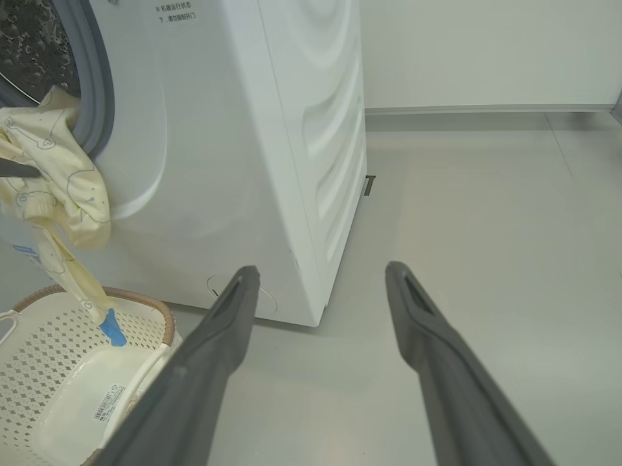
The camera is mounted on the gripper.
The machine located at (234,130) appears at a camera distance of 27 cm.
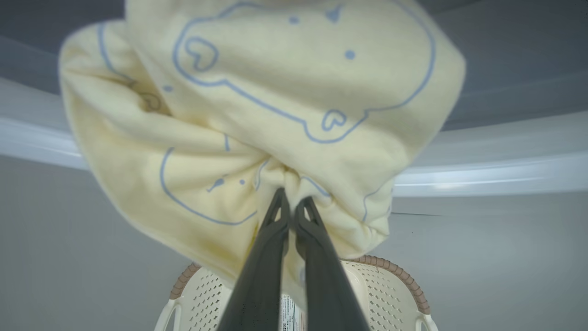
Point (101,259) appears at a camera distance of 41 cm.
